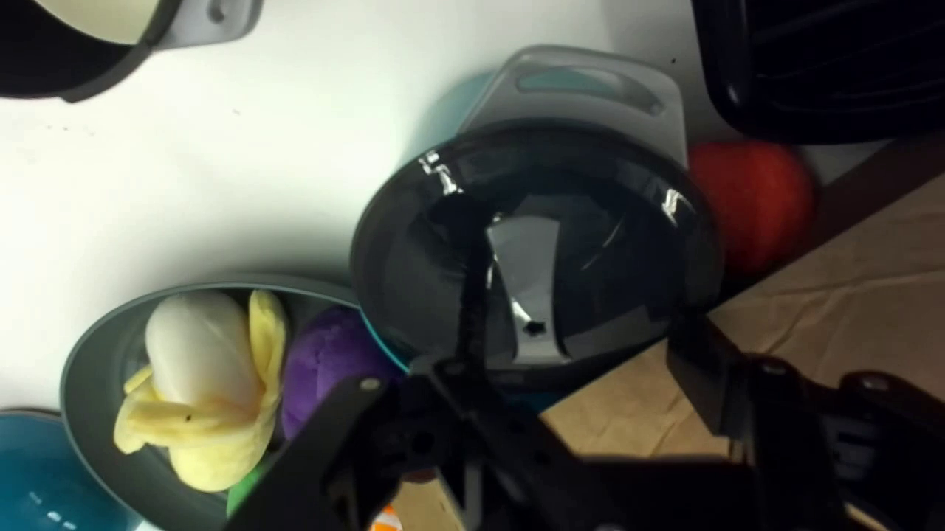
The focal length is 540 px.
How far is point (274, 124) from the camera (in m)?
0.227
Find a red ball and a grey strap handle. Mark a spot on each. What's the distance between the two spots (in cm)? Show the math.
Red ball: at (749, 174), depth ≈ 18.7 cm
Grey strap handle: at (641, 113), depth ≈ 13.3 cm
Gap across the image ≈ 5.5 cm
Depth gap = 18.7 - 13.3 = 5.4 cm
Straight-line distance = √(gap across the image² + depth gap²) = √(5.5² + 5.4²) = 7.7 cm
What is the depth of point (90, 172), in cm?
24.7
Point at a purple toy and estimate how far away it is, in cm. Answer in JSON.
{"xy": [336, 352], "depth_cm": 22.1}
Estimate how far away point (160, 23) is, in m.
0.134
